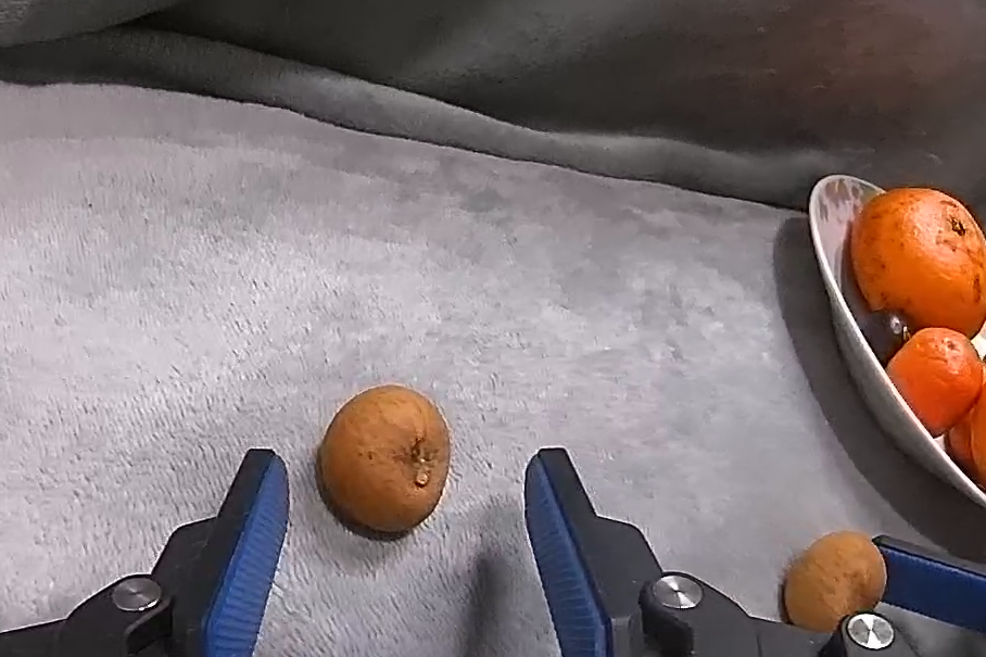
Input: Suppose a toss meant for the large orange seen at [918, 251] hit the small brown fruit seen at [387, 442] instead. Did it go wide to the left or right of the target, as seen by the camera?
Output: Left.
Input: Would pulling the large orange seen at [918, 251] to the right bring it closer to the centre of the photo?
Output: No.
